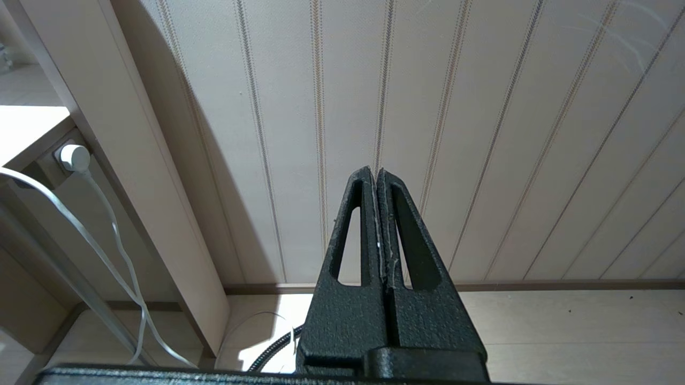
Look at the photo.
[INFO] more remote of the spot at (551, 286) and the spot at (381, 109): the spot at (551, 286)
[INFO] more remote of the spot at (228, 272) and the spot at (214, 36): the spot at (228, 272)
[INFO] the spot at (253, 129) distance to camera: 69.9 cm
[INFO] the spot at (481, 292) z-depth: 100.9 cm
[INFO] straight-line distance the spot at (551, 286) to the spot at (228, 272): 95.1 cm
